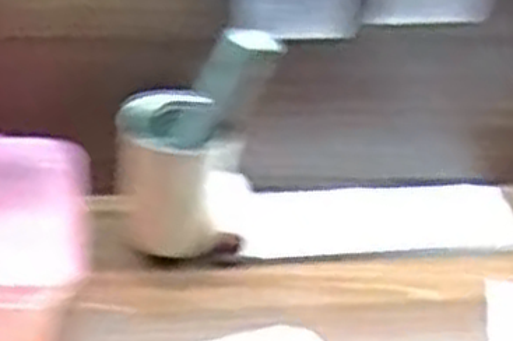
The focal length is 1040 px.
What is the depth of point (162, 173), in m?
0.783
